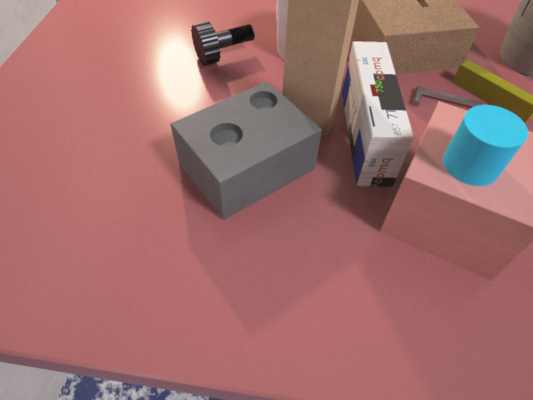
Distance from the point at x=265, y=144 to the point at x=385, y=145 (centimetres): 8.3
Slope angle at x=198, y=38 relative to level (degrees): 88
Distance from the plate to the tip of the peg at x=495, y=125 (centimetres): 3.3
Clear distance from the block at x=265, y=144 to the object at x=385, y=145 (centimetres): 3.1
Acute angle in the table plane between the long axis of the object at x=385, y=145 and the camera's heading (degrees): 1
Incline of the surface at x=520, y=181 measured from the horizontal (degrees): 0
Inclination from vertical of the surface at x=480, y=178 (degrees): 0
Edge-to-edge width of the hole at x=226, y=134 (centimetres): 2.4
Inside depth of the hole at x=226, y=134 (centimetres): 0.7
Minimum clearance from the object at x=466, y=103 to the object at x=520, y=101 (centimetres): 1.1
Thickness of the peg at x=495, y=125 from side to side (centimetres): 3.4
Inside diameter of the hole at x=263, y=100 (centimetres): 2.2
